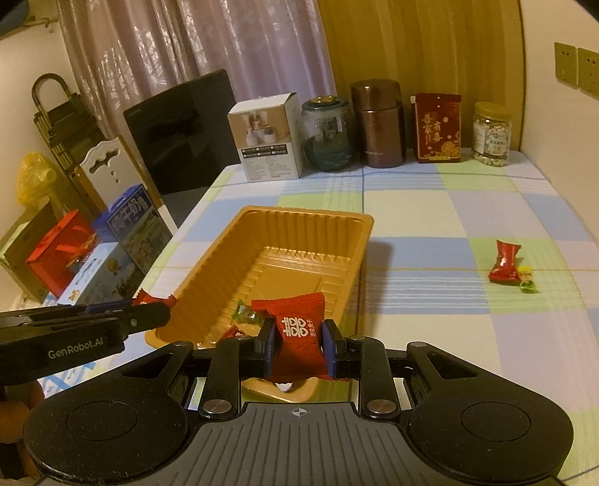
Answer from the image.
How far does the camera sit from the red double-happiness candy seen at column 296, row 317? It's roughly 13.8 cm from the lens.
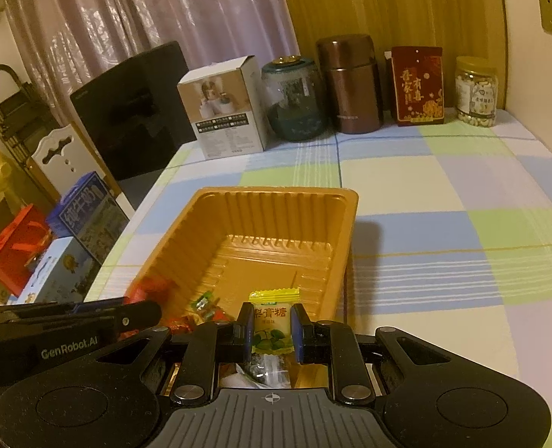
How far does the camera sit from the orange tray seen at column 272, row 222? It's roughly 35.7 cm from the lens.
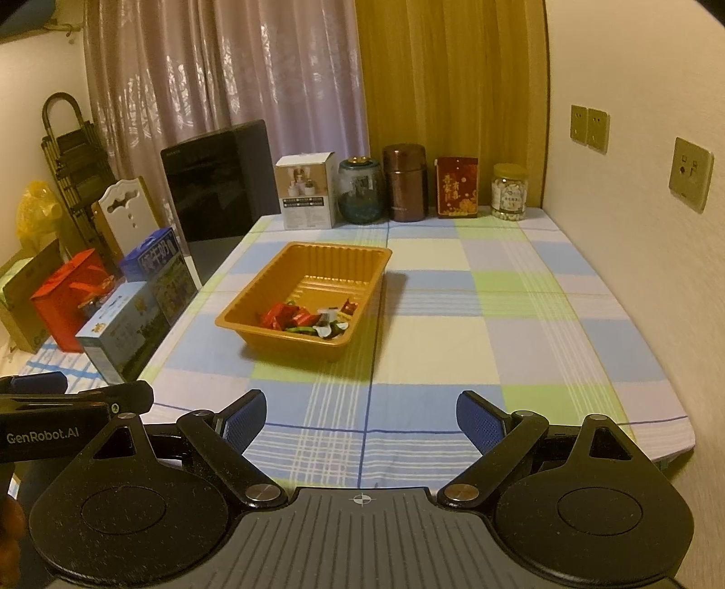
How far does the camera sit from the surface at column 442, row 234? It's roughly 77.8 cm from the lens.
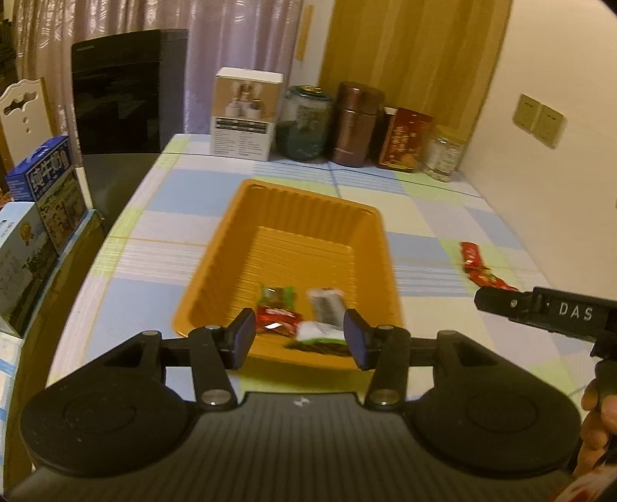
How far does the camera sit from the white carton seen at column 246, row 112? It's roughly 53.6 cm from the lens.
